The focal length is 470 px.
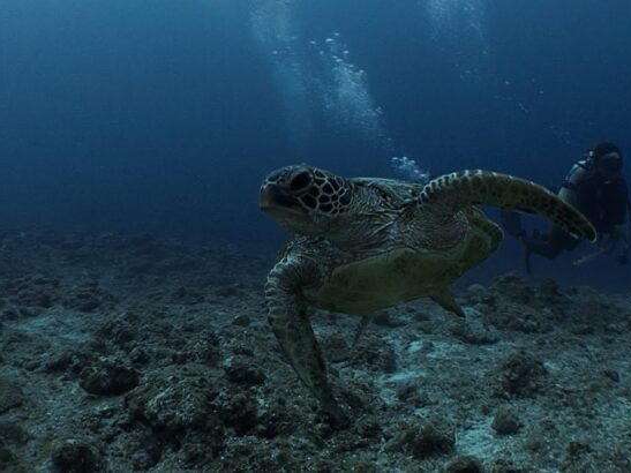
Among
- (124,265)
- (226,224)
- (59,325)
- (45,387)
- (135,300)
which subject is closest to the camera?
(45,387)

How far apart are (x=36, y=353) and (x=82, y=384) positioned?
1.44 meters

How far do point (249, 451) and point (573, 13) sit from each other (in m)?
92.2

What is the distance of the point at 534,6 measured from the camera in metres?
77.7

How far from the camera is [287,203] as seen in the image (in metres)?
3.20

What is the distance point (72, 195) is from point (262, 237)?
1782 inches

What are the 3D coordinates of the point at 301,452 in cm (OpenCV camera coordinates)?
(-8, 127, 275)

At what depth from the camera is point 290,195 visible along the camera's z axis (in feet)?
10.4

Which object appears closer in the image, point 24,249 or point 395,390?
point 395,390

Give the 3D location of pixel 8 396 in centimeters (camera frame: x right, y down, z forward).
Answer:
(-230, 120, 358)

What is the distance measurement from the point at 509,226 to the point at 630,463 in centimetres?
987

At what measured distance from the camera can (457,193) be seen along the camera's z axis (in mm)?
3186

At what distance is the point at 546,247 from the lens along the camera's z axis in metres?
10.4

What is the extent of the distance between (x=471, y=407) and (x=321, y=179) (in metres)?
2.19

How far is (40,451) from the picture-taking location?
9.74ft

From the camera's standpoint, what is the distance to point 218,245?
71.4 ft

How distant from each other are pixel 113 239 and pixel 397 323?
14895 mm

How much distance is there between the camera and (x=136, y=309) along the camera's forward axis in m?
7.30

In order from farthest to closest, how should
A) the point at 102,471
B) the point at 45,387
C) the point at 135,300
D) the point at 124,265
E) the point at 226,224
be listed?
1. the point at 226,224
2. the point at 124,265
3. the point at 135,300
4. the point at 45,387
5. the point at 102,471

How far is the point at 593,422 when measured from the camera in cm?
342

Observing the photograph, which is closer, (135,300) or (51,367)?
(51,367)

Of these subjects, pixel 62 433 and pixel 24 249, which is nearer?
pixel 62 433

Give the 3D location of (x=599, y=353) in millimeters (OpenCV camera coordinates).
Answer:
(3419, 1410, 5560)
